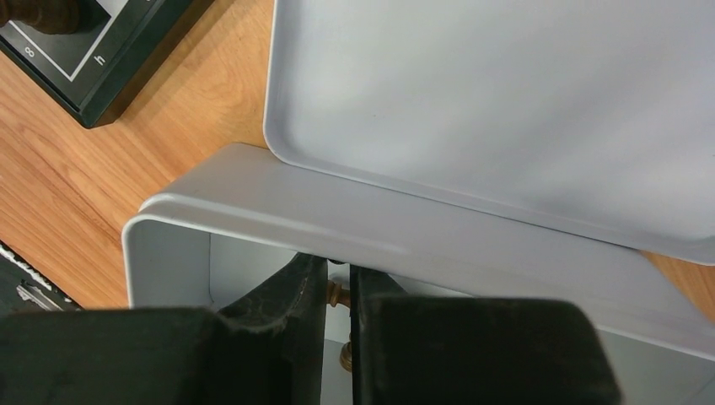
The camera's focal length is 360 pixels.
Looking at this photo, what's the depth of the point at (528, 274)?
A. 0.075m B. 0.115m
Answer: B
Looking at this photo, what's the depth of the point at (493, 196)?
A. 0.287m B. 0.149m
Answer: B
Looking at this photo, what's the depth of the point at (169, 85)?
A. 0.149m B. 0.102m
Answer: A
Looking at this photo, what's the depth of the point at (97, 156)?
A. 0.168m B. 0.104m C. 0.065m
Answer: A
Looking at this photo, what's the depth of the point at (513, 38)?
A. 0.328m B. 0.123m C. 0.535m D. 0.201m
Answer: B
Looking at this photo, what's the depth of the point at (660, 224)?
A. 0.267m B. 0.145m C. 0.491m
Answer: B
